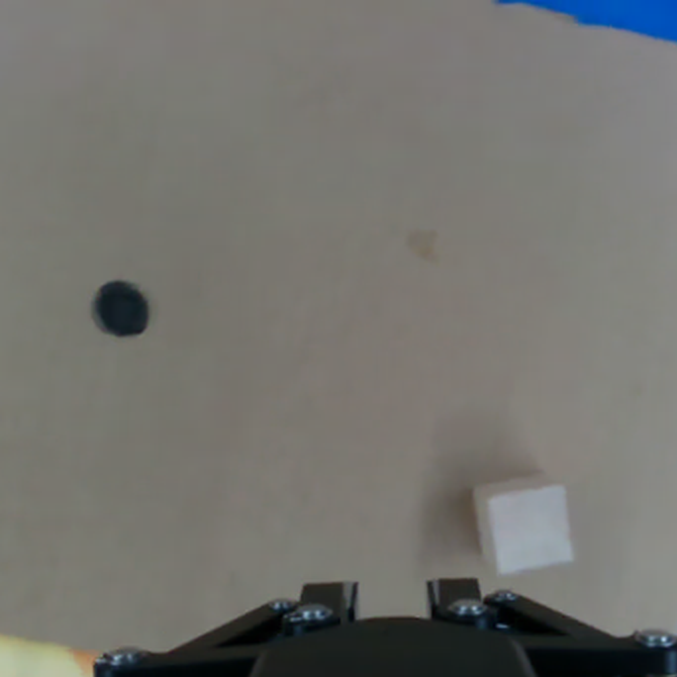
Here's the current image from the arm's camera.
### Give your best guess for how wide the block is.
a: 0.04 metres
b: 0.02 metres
a

